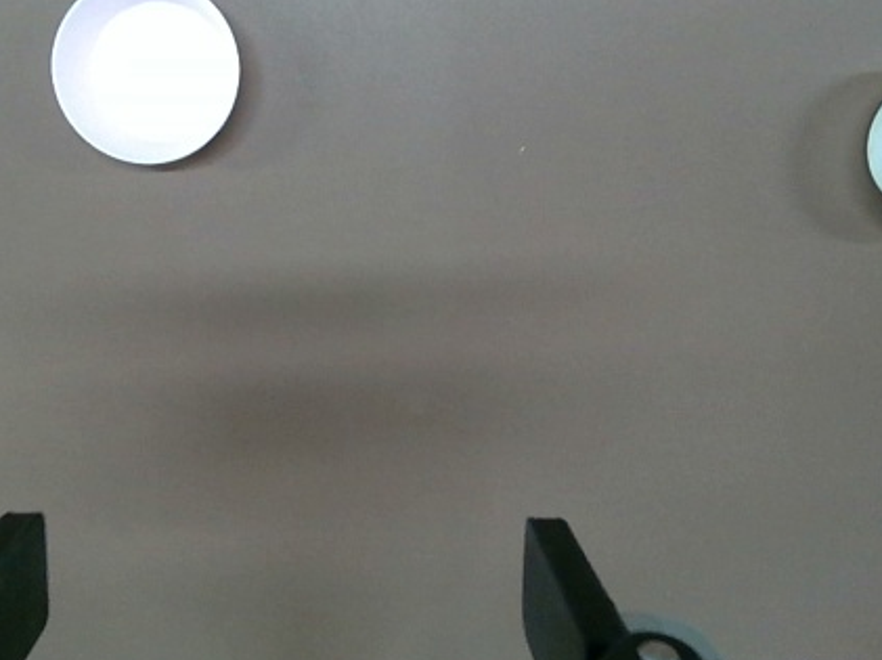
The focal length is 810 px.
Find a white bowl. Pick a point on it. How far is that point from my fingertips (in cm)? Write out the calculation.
Where the fingertips would meet: at (288, 534), depth: about 16.4 cm
White bowl: at (145, 66), depth: about 55.0 cm
Forward = object depth - fingertip depth = 55.0 - 16.4 = 38.6 cm
Right of the fingertips: about -12.1 cm
Down from the fingertips: about -17.1 cm
Straight-line distance = sqrt(forward^2 + right^2 + down^2) = sqrt(38.6^2 + (-12.1)^2 + (-17.1)^2) = 43.9 cm
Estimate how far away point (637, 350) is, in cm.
58.4
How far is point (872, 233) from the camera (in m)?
0.568
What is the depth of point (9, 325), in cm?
58.5
